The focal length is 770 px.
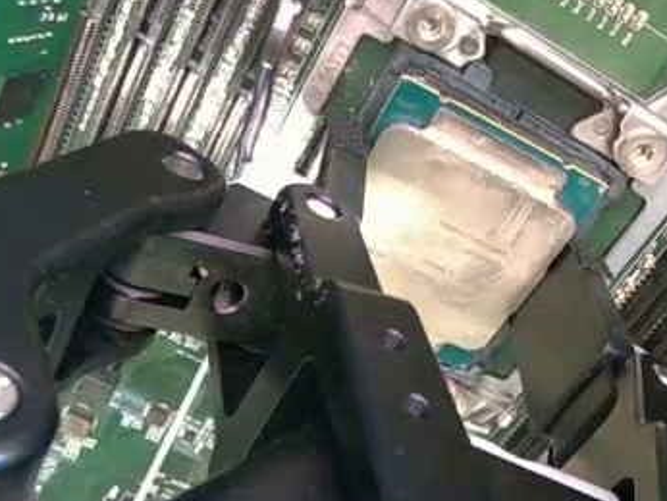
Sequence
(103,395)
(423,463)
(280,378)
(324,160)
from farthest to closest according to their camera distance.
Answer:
(103,395), (324,160), (280,378), (423,463)

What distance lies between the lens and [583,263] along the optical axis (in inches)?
5.51

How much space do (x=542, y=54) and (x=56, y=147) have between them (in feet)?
0.311

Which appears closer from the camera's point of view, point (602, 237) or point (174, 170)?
point (174, 170)

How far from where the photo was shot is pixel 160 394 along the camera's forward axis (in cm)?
18.7

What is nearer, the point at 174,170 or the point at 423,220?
the point at 174,170

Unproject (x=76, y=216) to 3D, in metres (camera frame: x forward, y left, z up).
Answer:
(0.088, 0.028, 0.004)

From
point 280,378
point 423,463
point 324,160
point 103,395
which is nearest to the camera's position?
point 423,463

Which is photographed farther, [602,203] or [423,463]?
[602,203]

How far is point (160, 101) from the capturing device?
0.491ft

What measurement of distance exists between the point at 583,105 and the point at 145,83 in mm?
83

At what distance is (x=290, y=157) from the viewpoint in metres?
0.153

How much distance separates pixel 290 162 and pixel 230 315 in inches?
2.13

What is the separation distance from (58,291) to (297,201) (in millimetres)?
39

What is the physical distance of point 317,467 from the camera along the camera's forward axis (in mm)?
74

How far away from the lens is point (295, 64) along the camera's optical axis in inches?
5.69

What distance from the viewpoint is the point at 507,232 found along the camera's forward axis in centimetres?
14.2

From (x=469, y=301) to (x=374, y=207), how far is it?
0.094 feet

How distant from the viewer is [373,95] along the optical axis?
14.4 cm

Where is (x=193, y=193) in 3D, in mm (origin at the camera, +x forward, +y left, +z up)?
(103, 18, 7)

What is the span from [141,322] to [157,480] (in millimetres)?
113

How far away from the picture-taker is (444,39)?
13.5cm

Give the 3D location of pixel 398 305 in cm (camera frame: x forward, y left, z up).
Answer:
(9.3, -0.8, -0.7)
